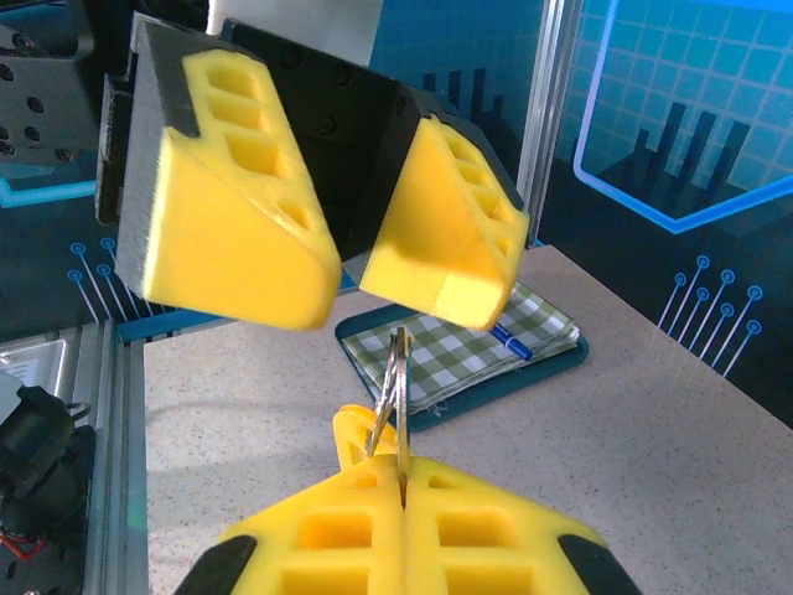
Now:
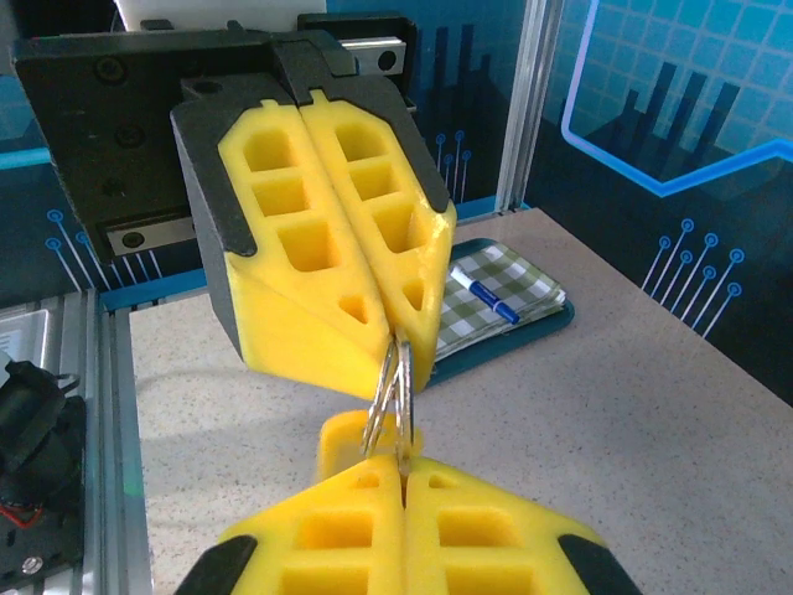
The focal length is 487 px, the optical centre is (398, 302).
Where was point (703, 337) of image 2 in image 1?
[723, 376]
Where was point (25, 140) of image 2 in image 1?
[53, 177]
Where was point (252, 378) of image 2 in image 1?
[261, 412]
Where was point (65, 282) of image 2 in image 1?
[83, 312]
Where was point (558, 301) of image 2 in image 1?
[572, 338]
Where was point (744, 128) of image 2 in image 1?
[756, 165]
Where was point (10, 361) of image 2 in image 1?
[22, 386]
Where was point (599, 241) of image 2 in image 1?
[613, 277]
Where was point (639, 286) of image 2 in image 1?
[656, 324]
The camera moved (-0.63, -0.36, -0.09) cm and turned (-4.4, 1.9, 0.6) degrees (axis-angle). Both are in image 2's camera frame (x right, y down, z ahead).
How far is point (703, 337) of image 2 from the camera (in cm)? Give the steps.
Same point in image 1: (723, 376)
Lens distortion: small
With the camera's turn undone = (723, 376) rotated by (4.4, -1.9, -0.6) degrees = (698, 334)
Shift in x = 698 - 703 = -5 px, too small to triangulate
Depth ≈ 65.4 cm
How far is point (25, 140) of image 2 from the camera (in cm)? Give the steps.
Same point in image 1: (53, 177)
Lens distortion: small
With the camera's turn undone = (53, 177) rotated by (4.4, -1.9, -0.6) degrees = (18, 136)
Shift in x = 18 - 25 = -7 px, too small to triangulate
Depth ≈ 56.9 cm
